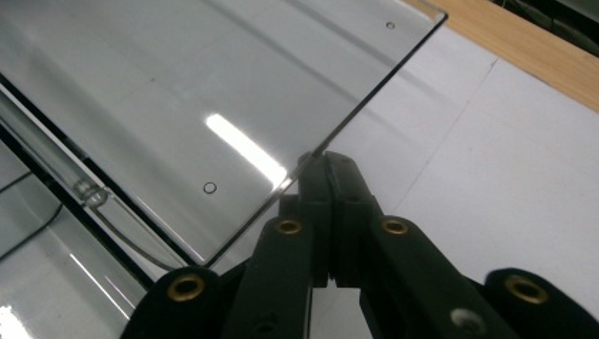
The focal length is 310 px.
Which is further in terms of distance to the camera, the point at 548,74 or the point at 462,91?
the point at 548,74

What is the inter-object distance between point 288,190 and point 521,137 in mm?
124

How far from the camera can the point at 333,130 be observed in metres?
0.14

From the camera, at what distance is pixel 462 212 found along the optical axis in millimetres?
131

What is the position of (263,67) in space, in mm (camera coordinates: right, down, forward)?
(-18, -51, 156)

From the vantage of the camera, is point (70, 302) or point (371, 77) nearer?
point (70, 302)

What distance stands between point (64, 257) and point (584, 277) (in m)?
0.19

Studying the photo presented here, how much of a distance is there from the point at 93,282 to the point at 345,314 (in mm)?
82

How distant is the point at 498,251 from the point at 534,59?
0.17m

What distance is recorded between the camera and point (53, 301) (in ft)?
0.31

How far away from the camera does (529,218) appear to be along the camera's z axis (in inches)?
5.26

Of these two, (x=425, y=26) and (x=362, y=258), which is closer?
(x=362, y=258)

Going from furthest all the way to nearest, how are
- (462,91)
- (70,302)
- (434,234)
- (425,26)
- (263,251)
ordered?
1. (425,26)
2. (462,91)
3. (434,234)
4. (70,302)
5. (263,251)

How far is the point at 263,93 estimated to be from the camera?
148mm

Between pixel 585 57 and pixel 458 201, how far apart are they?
198mm

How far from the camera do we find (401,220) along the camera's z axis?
0.07m

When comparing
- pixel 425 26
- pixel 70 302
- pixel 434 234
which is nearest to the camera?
pixel 70 302

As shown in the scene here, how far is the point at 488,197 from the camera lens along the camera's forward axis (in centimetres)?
13.6

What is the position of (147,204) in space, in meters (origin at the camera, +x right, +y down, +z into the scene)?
(-0.056, 0.013, 0.114)

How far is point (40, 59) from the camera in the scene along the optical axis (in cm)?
13.8

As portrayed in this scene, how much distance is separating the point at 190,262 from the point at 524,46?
267mm

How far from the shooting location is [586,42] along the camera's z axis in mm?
1331

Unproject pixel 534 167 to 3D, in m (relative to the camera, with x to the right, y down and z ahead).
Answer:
(0.113, -0.001, 0.148)
